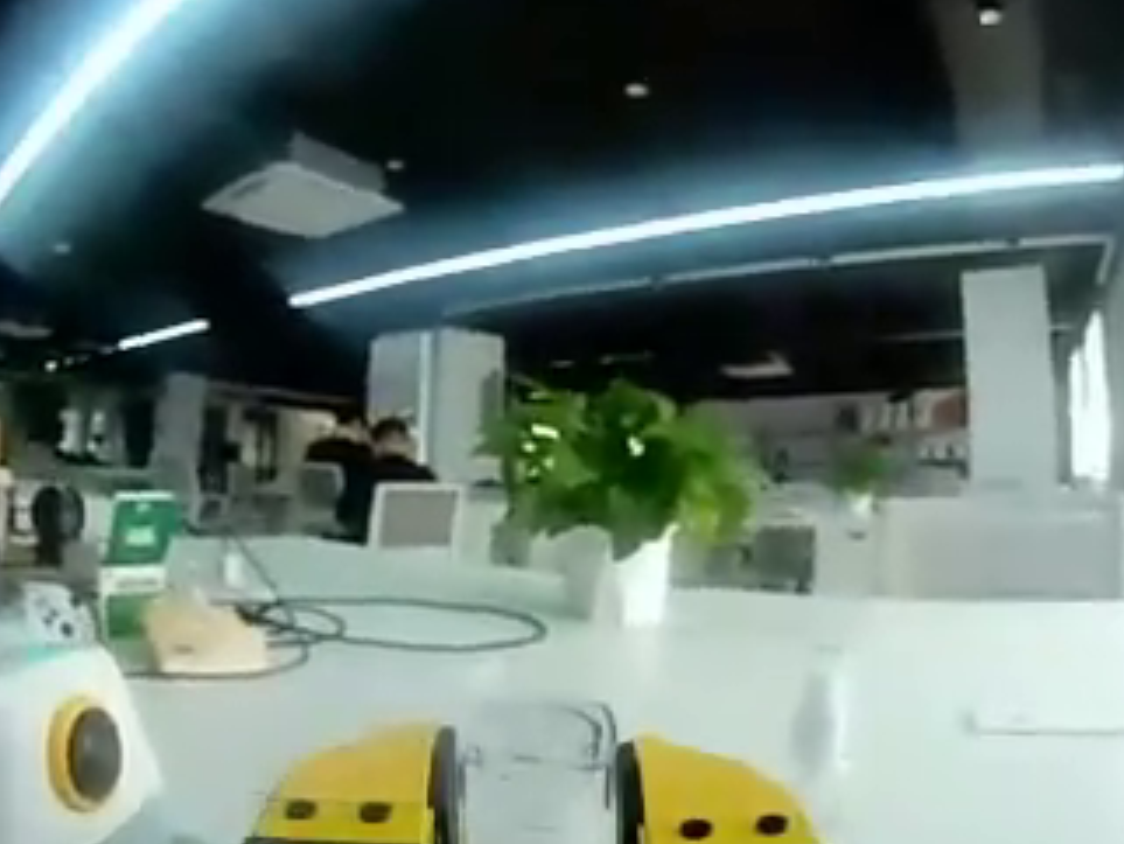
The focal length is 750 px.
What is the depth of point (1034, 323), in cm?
443.4
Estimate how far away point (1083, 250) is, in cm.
412.3
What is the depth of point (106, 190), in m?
3.630
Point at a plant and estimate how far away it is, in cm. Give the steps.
Position in the image: (628, 464)
Opposite edges: (505, 480), (745, 460)
Size in pixels = √((745 − 505)² + (480 − 460)²) = 241 px
True size ≈ 30.6 cm
Depth = focal length × true size ÷ size in pixels = 750 × 30.6 ÷ 241 = 95.2 cm
